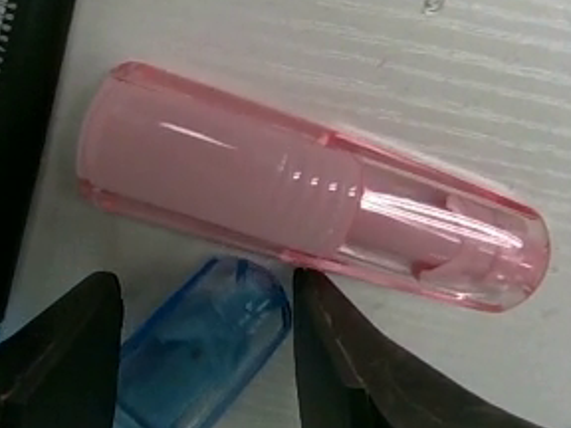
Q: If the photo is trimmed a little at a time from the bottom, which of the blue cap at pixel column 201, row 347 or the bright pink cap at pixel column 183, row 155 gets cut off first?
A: the blue cap
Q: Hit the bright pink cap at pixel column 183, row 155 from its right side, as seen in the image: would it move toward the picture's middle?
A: no
